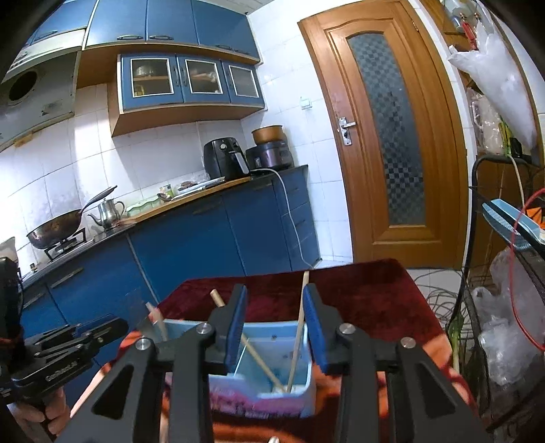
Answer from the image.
**Question:** Pixel (x=243, y=166) or pixel (x=210, y=129), farther from camera?
**Answer:** Pixel (x=210, y=129).

**Question:** Distance of pixel (x=384, y=165) from the lens? Give it in inches.
**Answer:** 43 in.

**Question:** Looking at this photo, is pixel (x=220, y=391) or pixel (x=411, y=85) farther from where the picture was taken?
**Answer:** Pixel (x=411, y=85).

**Question:** distance camera pixel (x=395, y=317)
Give it in inches.
**Answer:** 10 in.

